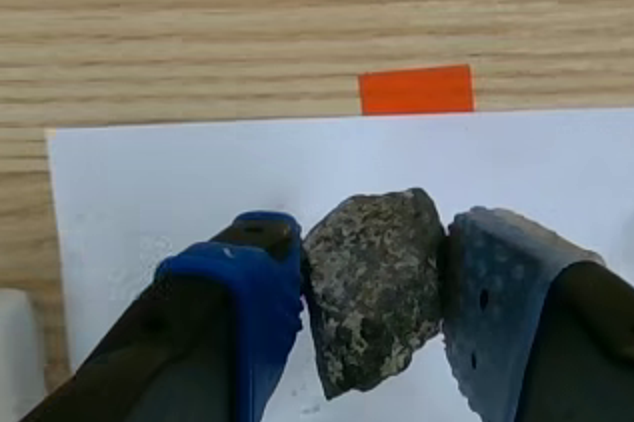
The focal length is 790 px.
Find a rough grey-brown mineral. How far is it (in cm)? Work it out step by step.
Position in the image: (373, 257)
Opposite edges: (364, 197), (392, 374)
Size in the image = √((392 - 364)² + (374 - 197)²) = 179 px
Real size ≈ 3.2 cm
Depth = focal length · real size / size in the image = 790 · 3.2 / 179 = 14.1 cm
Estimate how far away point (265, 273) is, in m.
0.123
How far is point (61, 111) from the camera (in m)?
0.146
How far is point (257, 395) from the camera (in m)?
0.128
